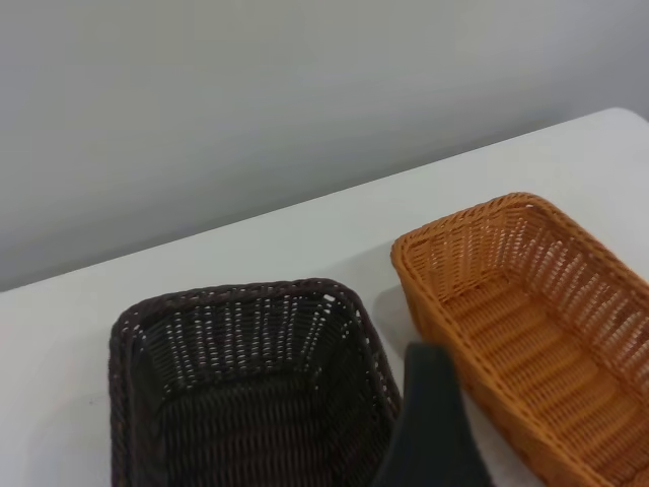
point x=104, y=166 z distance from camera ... 67.0 centimeters
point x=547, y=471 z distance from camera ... 50.0 centimeters
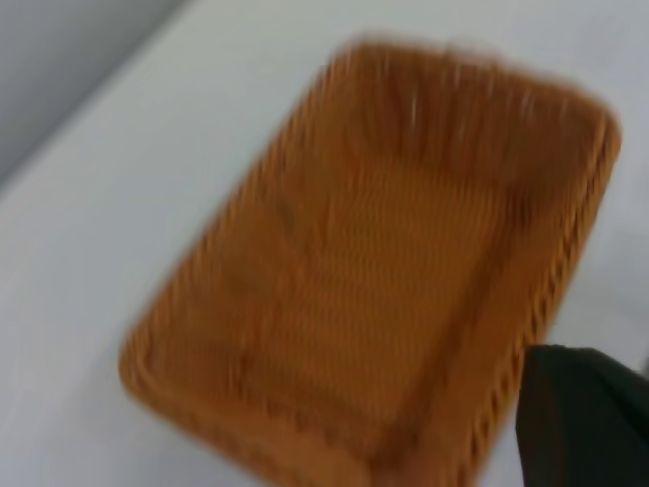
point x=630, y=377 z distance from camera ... 10.6 centimeters
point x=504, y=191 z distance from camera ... 47.2 centimeters
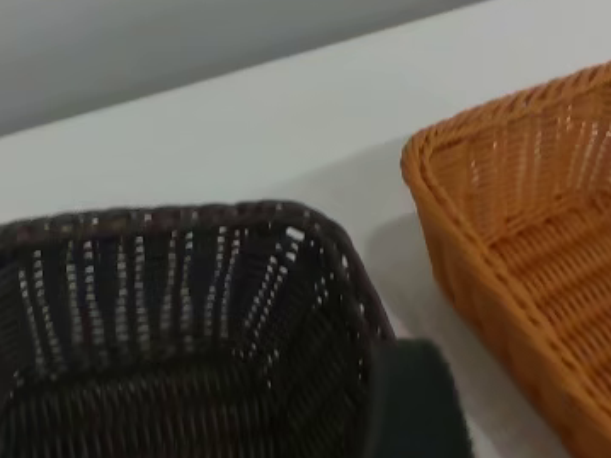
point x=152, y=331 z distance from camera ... 55.4 centimeters
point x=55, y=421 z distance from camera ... 52.9 centimeters
